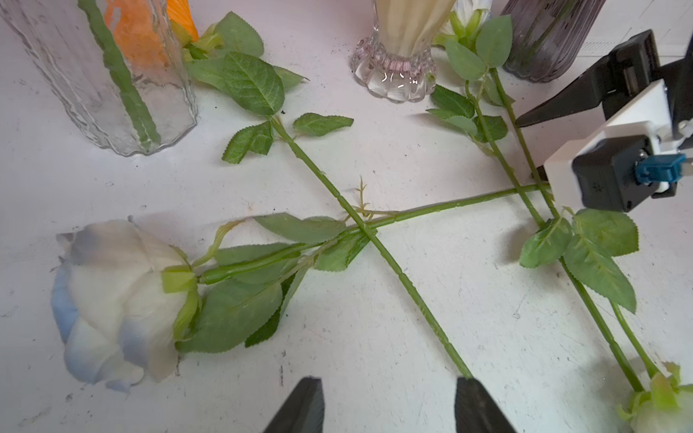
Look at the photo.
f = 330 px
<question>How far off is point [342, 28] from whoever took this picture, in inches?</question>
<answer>About 14.5 in from the camera.</answer>
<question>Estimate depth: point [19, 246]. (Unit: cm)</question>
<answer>21.6 cm.</answer>
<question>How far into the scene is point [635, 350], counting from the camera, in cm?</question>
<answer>The camera is 21.9 cm from point [635, 350].</answer>
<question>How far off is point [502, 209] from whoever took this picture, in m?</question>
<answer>The camera is 0.269 m from point [502, 209].</answer>
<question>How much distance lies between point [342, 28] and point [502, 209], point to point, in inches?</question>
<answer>About 10.0 in, straight-line.</answer>
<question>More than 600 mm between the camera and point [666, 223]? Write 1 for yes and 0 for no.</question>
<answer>0</answer>
